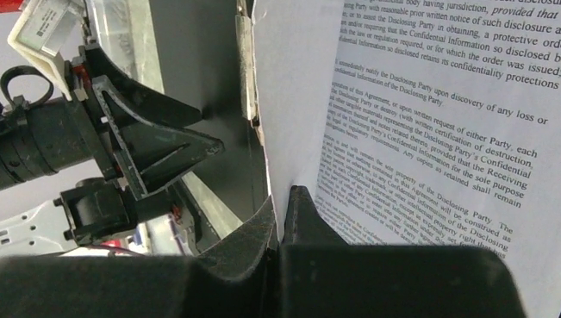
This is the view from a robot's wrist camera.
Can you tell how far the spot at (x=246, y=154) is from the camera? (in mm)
343 millimeters

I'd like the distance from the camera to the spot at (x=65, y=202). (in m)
0.51 meters

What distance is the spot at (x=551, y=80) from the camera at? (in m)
0.12 meters

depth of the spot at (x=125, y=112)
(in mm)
286 millimeters

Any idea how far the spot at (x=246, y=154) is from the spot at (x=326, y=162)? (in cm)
12 centimeters

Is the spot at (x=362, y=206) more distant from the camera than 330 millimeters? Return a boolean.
false

